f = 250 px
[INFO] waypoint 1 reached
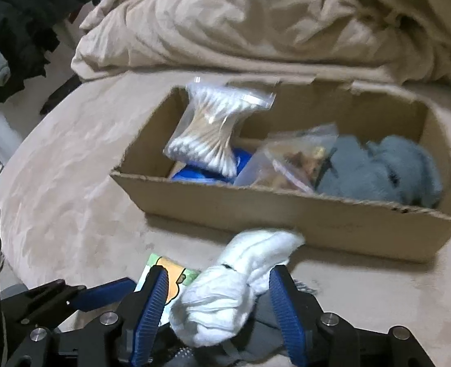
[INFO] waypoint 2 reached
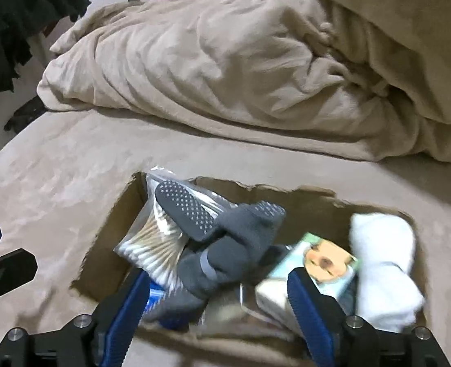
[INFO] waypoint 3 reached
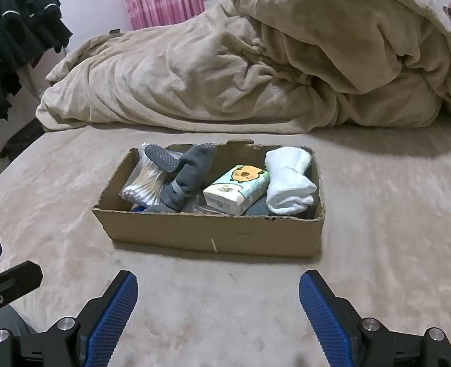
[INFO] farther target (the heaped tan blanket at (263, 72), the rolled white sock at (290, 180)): The heaped tan blanket
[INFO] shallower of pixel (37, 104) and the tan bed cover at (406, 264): The tan bed cover at (406, 264)
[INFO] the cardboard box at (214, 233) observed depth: 25 centimeters
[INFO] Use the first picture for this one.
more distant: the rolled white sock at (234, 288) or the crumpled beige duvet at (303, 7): The crumpled beige duvet
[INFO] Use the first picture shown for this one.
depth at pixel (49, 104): 142 centimeters
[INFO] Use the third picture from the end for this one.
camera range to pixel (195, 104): 22 centimeters
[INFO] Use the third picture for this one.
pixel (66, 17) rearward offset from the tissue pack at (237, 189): 138 centimeters
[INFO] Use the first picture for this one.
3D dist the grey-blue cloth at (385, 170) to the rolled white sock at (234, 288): 13 centimeters
